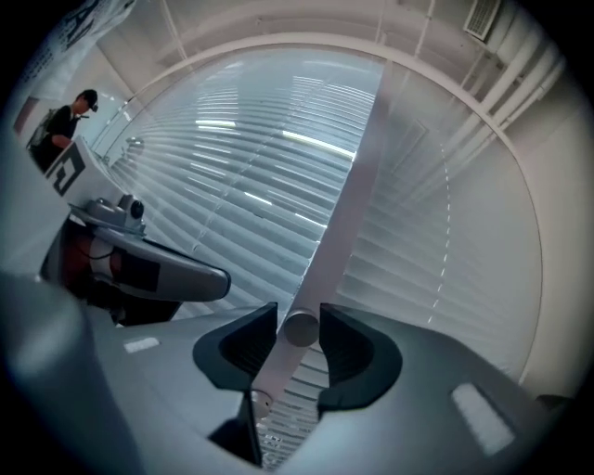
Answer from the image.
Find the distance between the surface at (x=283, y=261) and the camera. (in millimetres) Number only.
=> 166
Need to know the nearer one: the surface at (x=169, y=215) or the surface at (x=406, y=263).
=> surface at (x=406, y=263)
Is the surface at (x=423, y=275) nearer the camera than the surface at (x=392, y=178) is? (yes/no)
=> yes
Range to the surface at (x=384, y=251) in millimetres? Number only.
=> 159
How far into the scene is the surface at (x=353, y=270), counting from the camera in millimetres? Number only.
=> 156
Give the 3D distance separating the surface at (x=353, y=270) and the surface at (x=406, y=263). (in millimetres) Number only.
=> 78
